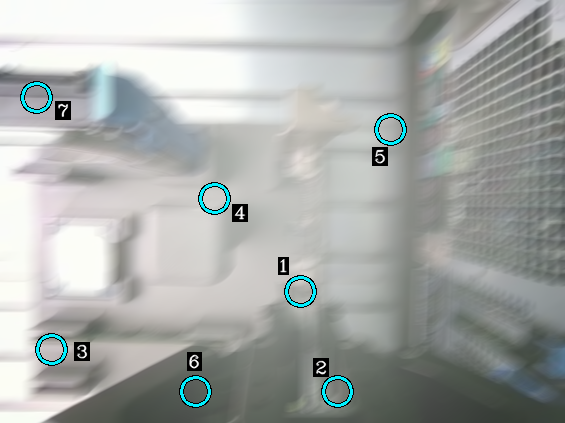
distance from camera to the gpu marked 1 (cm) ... 15
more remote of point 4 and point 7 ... point 4
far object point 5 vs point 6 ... point 5
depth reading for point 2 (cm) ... 10
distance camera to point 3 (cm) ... 26
